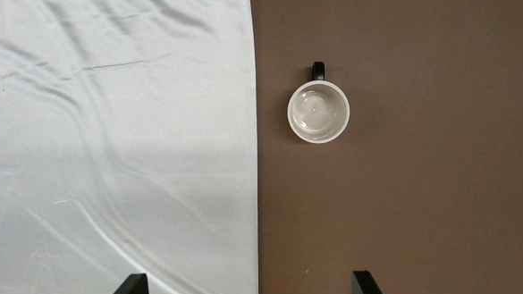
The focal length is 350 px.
Prompt: Calculate the gripper-frame translation, excluding approach, that aligns the gripper with the black handle.
Response: Right by 86 mm and up by 144 mm.

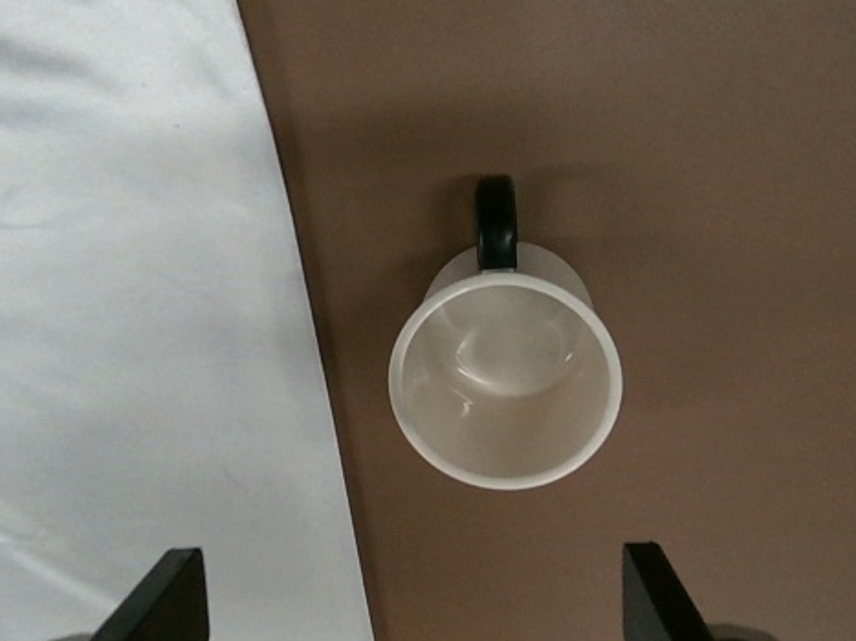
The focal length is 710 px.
Prompt: Calculate the gripper-frame translation, excluding approach, that aligns the gripper with the black handle.
Response: Right by 27 mm and up by 89 mm.

